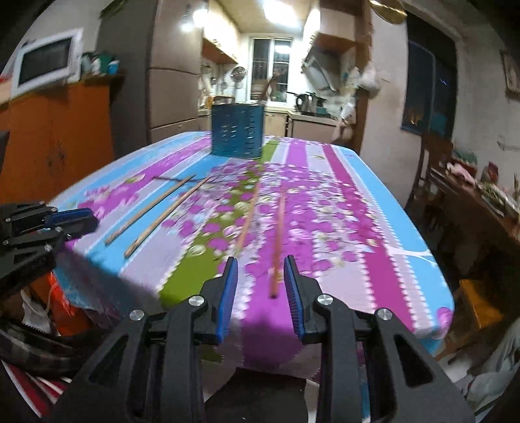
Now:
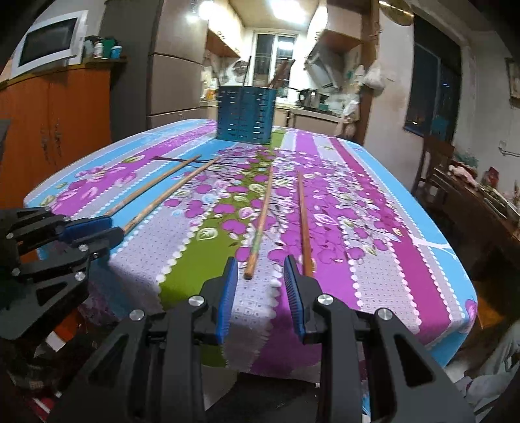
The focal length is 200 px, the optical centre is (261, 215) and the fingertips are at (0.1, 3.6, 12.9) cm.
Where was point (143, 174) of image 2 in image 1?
[144, 195]
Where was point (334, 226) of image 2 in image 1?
[308, 240]
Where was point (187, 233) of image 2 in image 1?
[181, 250]
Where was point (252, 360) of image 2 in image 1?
[243, 356]
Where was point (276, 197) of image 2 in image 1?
[258, 214]
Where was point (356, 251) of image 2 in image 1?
[325, 263]
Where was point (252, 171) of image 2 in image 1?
[240, 189]
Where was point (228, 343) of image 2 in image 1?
[226, 343]
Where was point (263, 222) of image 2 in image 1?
[242, 240]
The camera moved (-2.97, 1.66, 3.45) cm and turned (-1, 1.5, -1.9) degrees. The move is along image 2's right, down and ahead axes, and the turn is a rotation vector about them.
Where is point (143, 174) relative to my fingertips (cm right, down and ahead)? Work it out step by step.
In image 1: (144, 195)
Lens distortion: too large to triangulate
Estimated depth ≈ 27.3 cm
Right of the camera ≈ -18.8 cm
Down from the camera ≈ -6.5 cm
From the fingertips = (right, down, depth) − fingertips = (-18.8, -6.5, 27.3) − (0.1, 3.6, 12.9) = (-18.9, -10.1, 14.4) cm
Would closing now pinch that exact spot? no
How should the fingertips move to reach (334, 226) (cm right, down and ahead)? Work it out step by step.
In image 1: (308, 240)
Lens distortion: too large to triangulate
Estimated depth ≈ 20.8 cm
Right of the camera ≈ 8.0 cm
Down from the camera ≈ 1.2 cm
From the fingertips = (right, down, depth) − fingertips = (8.0, 1.2, 20.8) − (0.1, 3.6, 12.9) = (7.9, -2.4, 7.9) cm
Would closing now pinch that exact spot? no
